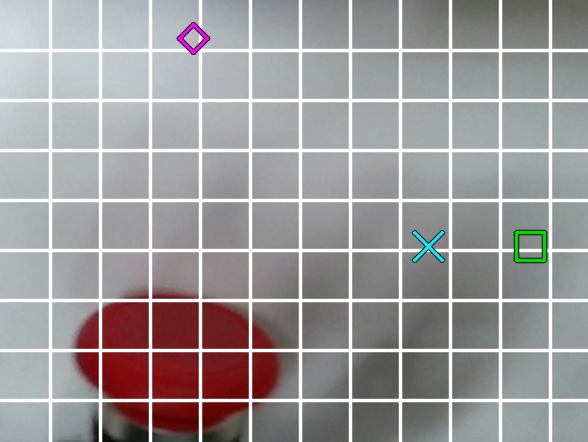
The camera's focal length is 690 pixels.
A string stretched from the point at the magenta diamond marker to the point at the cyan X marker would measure 6.4 cm.
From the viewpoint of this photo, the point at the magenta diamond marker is 13.1 cm away.
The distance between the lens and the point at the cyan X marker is 14.7 cm.
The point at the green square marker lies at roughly 14.8 cm from the camera.
